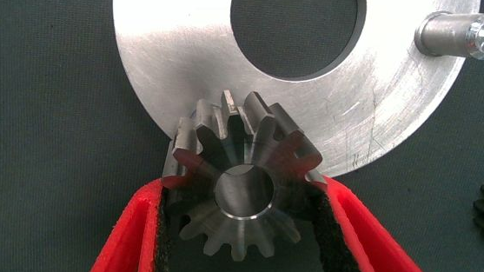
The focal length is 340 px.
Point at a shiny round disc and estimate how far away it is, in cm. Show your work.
Location: (179, 33)
Edges: (116, 35), (413, 35)
Apparent size = 413 - 116 = 297 px
True size ≈ 10.7 cm
Depth = focal length * true size / apparent size = 340 * 10.7 / 297 = 12.2 cm
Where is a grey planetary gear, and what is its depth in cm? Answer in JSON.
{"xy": [241, 180], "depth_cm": 9.3}
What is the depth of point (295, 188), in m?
0.09
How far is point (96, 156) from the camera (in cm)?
13.6
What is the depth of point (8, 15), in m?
0.12
